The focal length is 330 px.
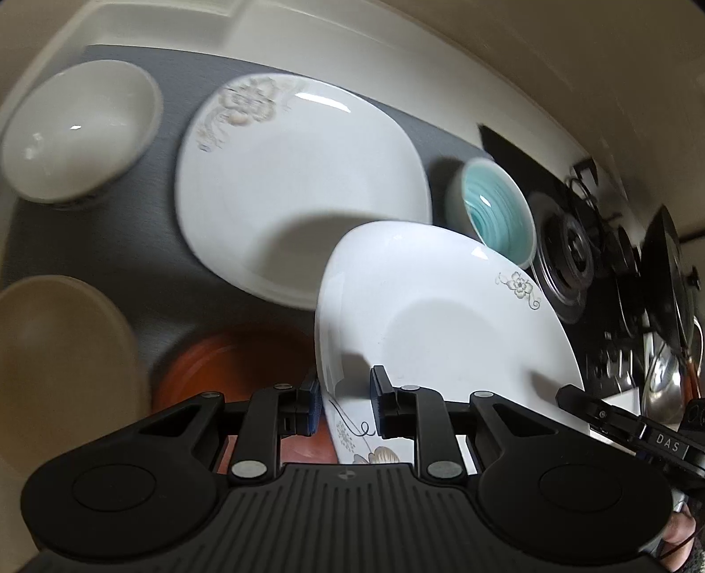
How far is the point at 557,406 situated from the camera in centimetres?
21.3

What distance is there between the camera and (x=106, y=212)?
0.589ft

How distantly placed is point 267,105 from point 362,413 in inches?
9.52

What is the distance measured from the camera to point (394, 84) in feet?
1.157

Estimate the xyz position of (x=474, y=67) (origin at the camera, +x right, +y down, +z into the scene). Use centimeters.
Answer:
(18.2, -32.8, 39.9)

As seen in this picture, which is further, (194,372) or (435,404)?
(194,372)

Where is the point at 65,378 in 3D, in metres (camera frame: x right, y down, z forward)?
(-0.161, 0.050, 0.131)

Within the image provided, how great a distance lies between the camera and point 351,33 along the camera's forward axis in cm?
34.6

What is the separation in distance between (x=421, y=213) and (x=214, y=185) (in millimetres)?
166

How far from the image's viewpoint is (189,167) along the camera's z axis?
18.8 cm

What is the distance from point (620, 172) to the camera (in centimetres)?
57.3

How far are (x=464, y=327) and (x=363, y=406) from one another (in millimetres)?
96

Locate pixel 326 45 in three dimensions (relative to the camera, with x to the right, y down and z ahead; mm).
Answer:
(-29, -283, 318)

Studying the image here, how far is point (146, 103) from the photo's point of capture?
0.160 meters

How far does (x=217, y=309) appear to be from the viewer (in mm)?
206

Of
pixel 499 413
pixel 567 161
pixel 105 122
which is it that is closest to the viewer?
pixel 499 413

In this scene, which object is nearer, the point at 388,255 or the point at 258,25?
the point at 388,255

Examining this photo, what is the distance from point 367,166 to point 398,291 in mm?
146

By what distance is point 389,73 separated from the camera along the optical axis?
354mm

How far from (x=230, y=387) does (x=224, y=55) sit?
0.982ft

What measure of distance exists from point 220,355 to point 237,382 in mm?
21

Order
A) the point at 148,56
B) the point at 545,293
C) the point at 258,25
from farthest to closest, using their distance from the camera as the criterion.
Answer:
the point at 545,293
the point at 258,25
the point at 148,56

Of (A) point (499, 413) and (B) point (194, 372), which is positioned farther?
(B) point (194, 372)
